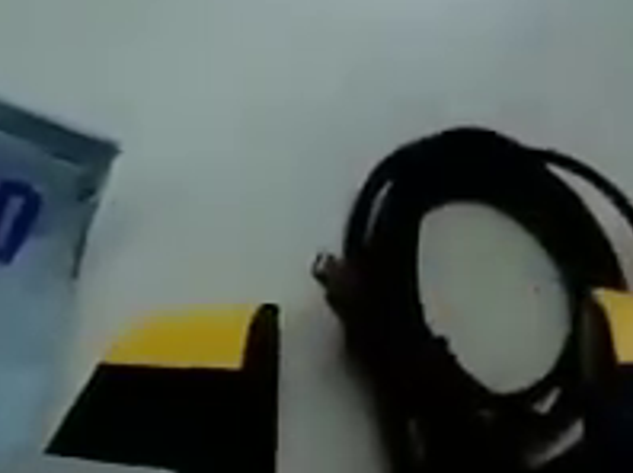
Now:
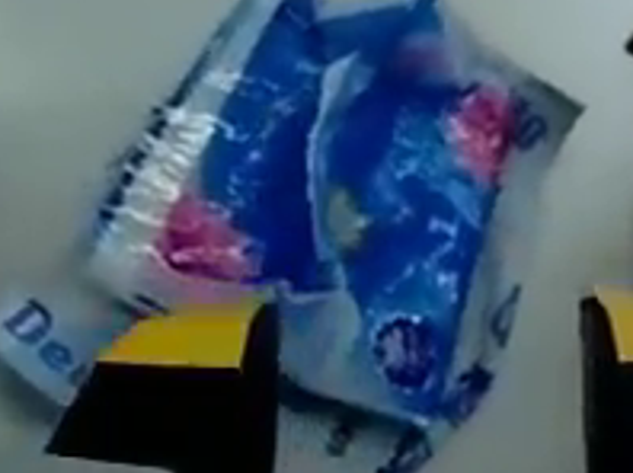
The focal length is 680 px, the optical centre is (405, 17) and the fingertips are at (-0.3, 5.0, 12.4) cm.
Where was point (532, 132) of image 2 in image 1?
[12, 218]
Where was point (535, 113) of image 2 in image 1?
[8, 179]
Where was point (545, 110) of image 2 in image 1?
[29, 166]
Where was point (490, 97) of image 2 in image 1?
out of view
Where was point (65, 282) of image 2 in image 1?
out of view
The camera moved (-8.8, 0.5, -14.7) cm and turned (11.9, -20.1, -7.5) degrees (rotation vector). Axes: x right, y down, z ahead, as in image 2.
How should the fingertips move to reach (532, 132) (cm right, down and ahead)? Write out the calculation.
Match in image 1: (12, 218)
Lens distortion: too large to triangulate
Estimated depth ≈ 26.5 cm
Right of the camera = (x - centre x) · depth / focal length = (532 - 405) · 26.5 / 680 = 4.9 cm
Down from the camera = (y - centre y) · depth / focal length = (132 - 17) · 26.5 / 680 = 4.5 cm
From the fingertips = (right, down, depth) - fingertips = (4.9, 4.5, 26.5) - (-0.3, 5.0, 12.4) = (5.2, -0.5, 14.1) cm
Would the fingertips close on that exact spot? no
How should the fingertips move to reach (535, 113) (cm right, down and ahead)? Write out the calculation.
Match in image 1: (8, 179)
Lens distortion: too large to triangulate
Estimated depth ≈ 26.6 cm
Right of the camera = (x - centre x) · depth / focal length = (535 - 405) · 26.6 / 680 = 5.1 cm
Down from the camera = (y - centre y) · depth / focal length = (113 - 17) · 26.6 / 680 = 3.8 cm
From the fingertips = (right, down, depth) - fingertips = (5.1, 3.8, 26.6) - (-0.3, 5.0, 12.4) = (5.4, -1.2, 14.2) cm
Would the fingertips close on that exact spot? no
